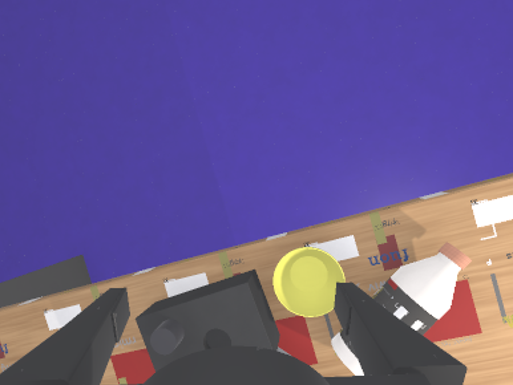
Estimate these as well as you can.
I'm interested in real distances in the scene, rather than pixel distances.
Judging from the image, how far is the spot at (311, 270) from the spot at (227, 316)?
5 inches.
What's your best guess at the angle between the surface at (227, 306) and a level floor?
0°.
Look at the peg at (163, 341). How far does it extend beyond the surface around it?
1 inch.
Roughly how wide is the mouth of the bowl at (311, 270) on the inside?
3 inches.
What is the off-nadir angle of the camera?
9°.
